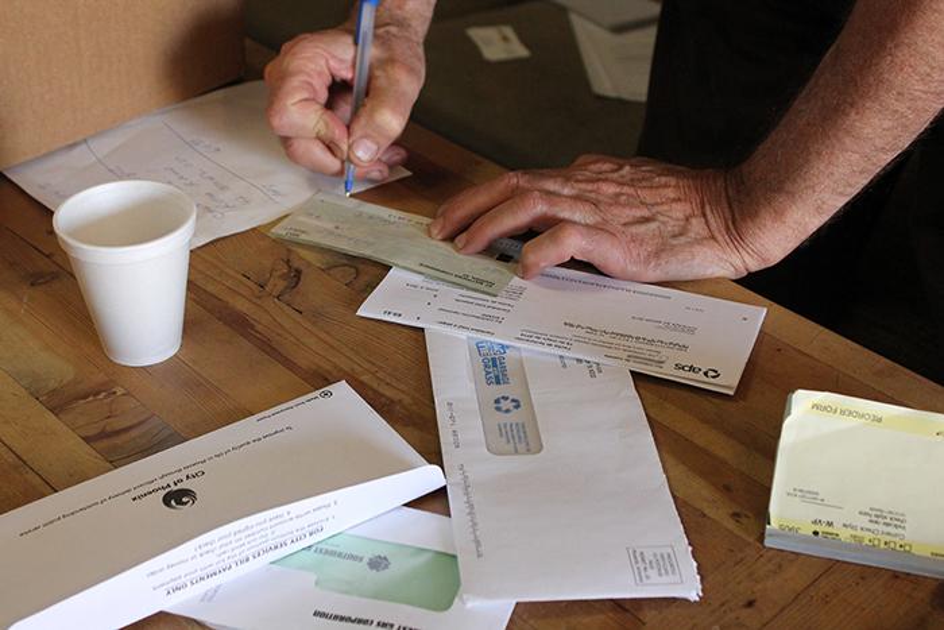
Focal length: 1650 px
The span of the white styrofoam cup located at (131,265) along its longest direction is 9.5 cm.
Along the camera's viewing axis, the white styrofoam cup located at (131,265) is 81.7 cm out.
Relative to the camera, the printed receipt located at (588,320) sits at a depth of 92.0 cm.
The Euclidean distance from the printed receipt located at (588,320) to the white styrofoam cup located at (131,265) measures 25.8 cm.
